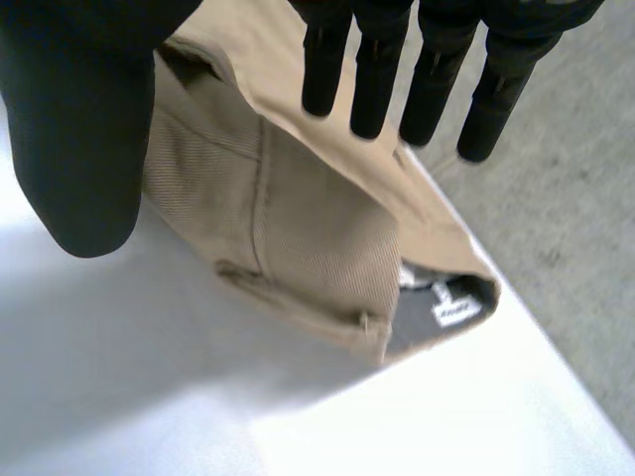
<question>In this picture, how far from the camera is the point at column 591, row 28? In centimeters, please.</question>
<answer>Approx. 52 cm</answer>
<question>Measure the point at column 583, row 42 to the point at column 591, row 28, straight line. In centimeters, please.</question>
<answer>Approx. 2 cm</answer>
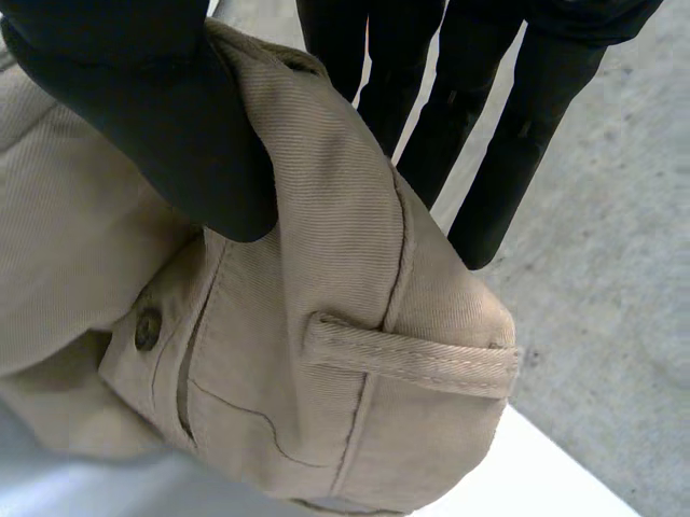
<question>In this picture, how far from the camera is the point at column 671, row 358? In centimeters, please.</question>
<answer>Approx. 50 cm</answer>
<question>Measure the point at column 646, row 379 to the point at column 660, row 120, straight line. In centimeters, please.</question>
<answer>Approx. 31 cm</answer>
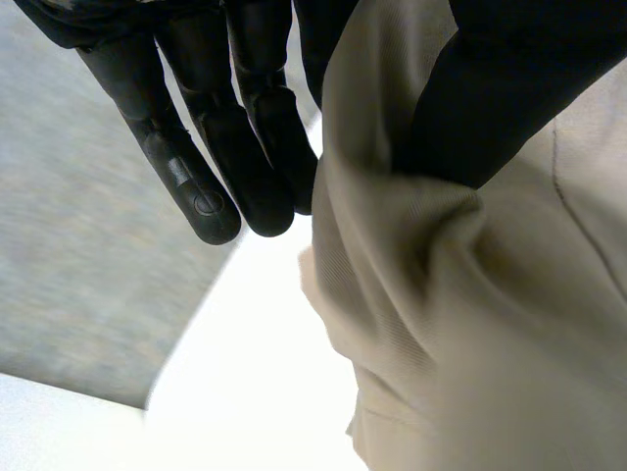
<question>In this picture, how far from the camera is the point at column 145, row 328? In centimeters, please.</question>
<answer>Approx. 64 cm</answer>
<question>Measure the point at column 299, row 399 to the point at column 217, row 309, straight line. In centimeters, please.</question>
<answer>Approx. 28 cm</answer>
